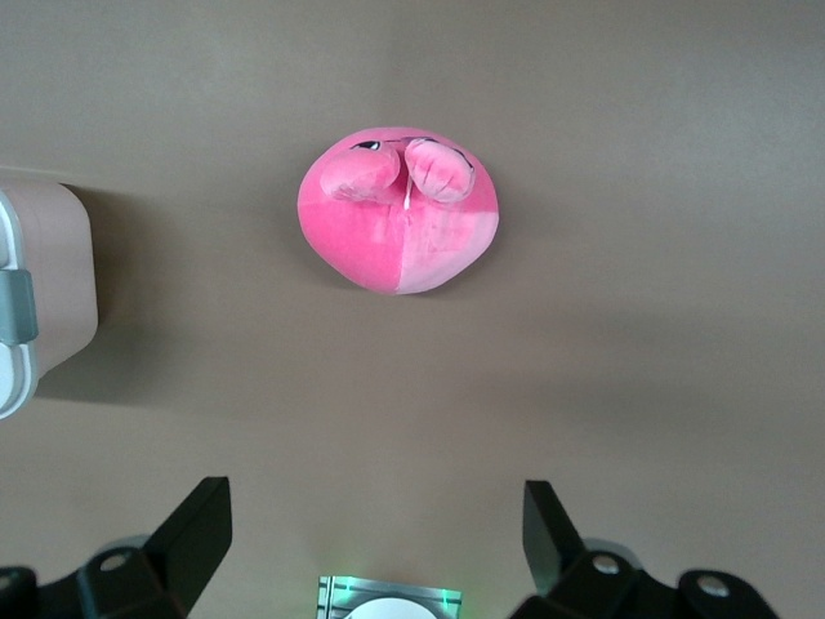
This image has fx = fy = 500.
Suppose something hits the toy on the side next to the lid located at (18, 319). Does the toy move left or right in the image?
Right.

If I poke the right side of the lid, as seen in the image, does it move closer to the toy?
No.

In pixel coordinates with the origin at the top-left and y increasing downward, which has the larger y value: the lid or the toy?
The lid.

